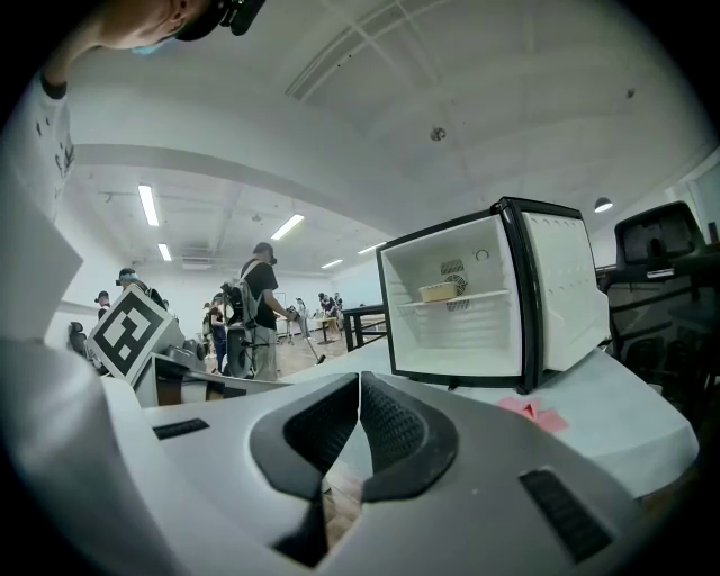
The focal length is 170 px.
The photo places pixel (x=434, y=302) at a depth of 49.1 centimeters.
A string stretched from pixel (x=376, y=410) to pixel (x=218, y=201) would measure 401.4 centimeters.
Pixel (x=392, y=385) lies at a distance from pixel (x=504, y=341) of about 63.0 centimeters.
